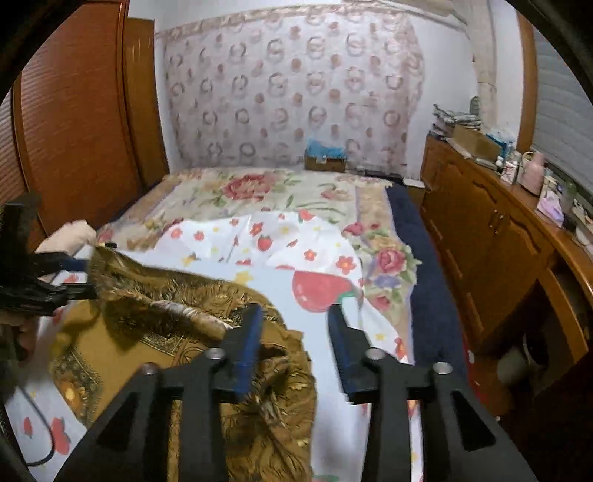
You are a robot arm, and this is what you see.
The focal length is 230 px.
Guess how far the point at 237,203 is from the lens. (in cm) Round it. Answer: 96
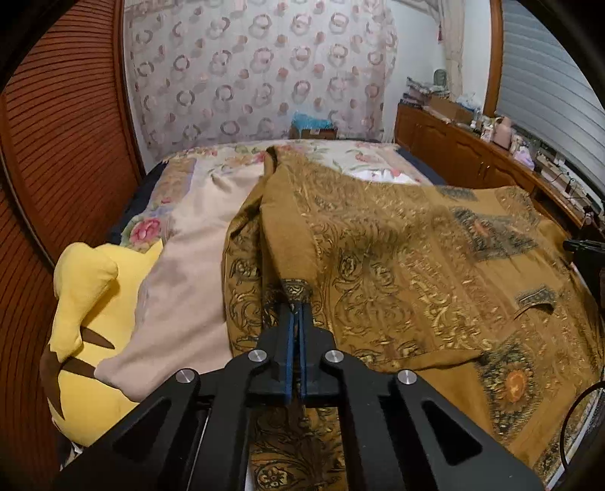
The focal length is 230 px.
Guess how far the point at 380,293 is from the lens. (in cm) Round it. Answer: 16
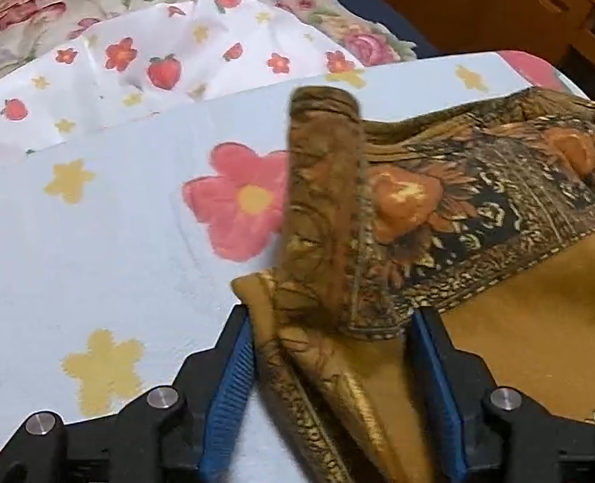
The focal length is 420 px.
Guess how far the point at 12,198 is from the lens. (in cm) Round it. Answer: 13
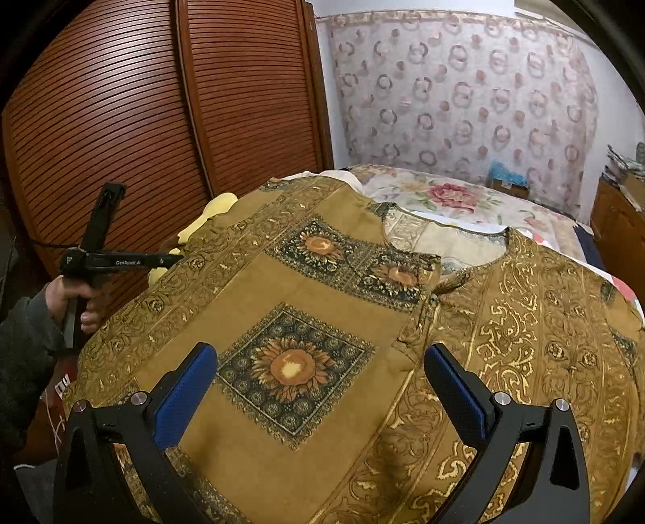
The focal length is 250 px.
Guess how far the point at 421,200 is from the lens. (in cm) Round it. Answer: 102
